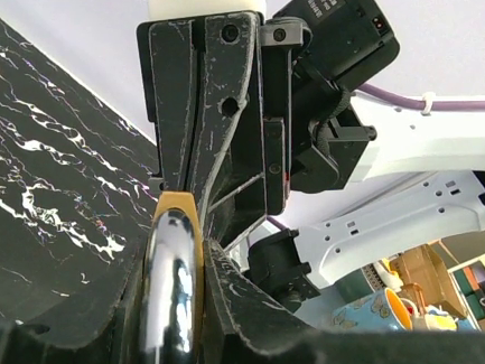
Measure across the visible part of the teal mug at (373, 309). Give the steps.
Real span ~ 12.9 cm
Opposite edges: (334, 311), (406, 308)
Span in pixels = sqrt((406 - 334)**2 + (311 - 308)**2) = 72 px
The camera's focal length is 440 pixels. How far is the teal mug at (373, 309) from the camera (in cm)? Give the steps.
Distance from the camera = focal length * real span / span in pixels = 440 * 12.9 / 72 = 78.8 cm
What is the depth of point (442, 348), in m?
0.03
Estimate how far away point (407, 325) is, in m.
0.79
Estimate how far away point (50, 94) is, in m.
0.59
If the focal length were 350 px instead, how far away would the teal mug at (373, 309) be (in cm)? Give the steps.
Distance from the camera = focal length * real span / span in pixels = 350 * 12.9 / 72 = 62.7 cm
